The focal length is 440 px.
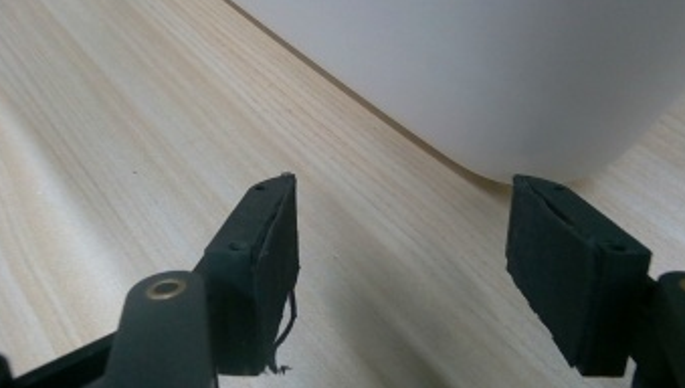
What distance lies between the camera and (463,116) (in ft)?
0.354

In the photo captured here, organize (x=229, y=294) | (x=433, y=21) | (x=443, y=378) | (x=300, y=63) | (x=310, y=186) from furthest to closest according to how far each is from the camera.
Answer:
(x=300, y=63), (x=310, y=186), (x=443, y=378), (x=433, y=21), (x=229, y=294)

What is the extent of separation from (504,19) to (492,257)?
0.068 meters

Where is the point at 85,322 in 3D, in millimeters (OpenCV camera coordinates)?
(-77, 38, 137)

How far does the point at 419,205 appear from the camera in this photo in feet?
0.438

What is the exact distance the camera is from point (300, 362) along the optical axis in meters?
0.121

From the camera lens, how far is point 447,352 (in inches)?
4.53

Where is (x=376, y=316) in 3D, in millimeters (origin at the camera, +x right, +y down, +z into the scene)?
(10, 34, 122)

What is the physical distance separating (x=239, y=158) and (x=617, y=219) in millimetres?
119

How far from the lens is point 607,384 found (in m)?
0.105

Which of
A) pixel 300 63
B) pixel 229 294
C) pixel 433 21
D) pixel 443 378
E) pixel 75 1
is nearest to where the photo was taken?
pixel 229 294

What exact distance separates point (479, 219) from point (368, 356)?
0.050 m

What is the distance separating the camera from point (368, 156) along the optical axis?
0.144 m

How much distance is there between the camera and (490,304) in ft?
0.388

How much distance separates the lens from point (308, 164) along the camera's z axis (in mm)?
146

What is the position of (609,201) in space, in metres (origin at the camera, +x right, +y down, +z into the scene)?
(0.078, 0.002, 0.124)

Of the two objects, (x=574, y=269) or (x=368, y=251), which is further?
(x=368, y=251)

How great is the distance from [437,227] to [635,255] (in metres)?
0.068

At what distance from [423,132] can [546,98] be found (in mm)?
42

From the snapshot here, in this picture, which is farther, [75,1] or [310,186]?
[75,1]

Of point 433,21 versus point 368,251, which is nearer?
point 433,21

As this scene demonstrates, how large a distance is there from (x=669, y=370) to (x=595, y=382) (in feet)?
0.177

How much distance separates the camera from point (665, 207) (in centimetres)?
12.1
